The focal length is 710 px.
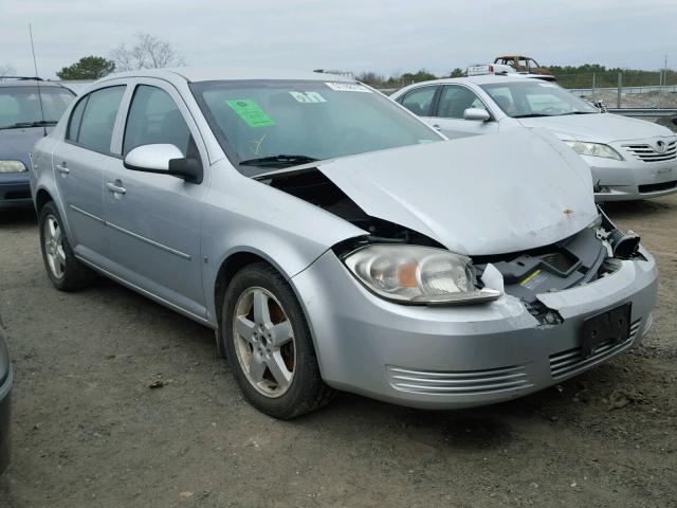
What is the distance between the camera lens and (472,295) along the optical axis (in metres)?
2.69

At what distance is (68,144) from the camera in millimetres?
5148

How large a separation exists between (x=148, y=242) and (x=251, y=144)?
2.82 feet

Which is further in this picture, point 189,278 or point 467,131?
point 467,131

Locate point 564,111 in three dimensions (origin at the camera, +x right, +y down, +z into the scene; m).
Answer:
(2.70, -1.70, 8.55)

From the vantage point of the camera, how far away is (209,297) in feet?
11.8

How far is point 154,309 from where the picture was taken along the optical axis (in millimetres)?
5012

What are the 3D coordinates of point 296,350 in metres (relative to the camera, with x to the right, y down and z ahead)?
(-0.18, 0.41, 3.03)

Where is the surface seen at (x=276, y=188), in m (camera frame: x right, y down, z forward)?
(-0.29, -0.30, 3.29)

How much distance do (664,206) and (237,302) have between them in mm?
6526

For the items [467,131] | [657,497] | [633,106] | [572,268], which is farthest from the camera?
[633,106]

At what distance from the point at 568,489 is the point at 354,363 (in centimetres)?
92

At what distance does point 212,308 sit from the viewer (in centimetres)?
362

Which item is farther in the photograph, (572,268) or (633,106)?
(633,106)

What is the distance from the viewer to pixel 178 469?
9.57 ft

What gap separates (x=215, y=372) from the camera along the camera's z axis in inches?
154

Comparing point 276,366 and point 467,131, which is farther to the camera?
point 467,131

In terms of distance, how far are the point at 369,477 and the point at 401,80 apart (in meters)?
32.0

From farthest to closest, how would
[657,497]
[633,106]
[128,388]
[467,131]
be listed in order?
[633,106] → [467,131] → [128,388] → [657,497]

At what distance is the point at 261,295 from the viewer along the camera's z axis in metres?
3.21

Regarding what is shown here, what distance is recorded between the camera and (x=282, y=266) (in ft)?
9.88

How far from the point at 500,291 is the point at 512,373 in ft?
1.03

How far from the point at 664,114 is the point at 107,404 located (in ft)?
44.4
